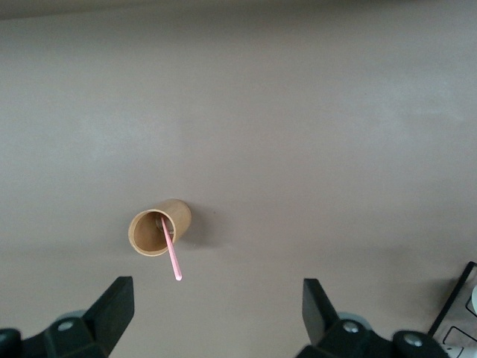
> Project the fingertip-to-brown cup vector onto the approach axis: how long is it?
Approximately 36.9 centimeters
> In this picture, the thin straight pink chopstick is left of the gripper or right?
Left
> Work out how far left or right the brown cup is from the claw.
16.1 centimeters to the left
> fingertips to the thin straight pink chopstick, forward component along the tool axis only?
Approximately 25.0 centimeters
